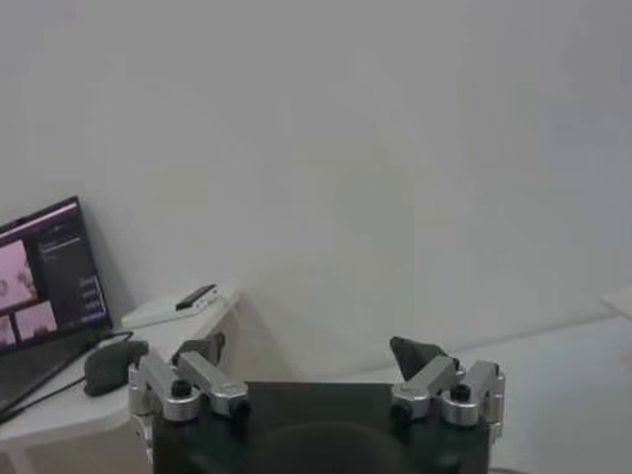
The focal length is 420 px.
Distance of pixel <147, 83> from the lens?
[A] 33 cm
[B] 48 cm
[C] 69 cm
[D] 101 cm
C
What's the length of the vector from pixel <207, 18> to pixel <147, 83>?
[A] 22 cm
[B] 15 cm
B
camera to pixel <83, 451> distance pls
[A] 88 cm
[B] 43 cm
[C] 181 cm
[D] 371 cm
A
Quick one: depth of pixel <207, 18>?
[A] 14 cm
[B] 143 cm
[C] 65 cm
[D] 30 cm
C
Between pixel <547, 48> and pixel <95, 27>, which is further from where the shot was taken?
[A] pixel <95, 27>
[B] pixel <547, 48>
A
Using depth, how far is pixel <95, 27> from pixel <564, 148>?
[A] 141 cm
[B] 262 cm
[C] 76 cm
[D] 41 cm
C
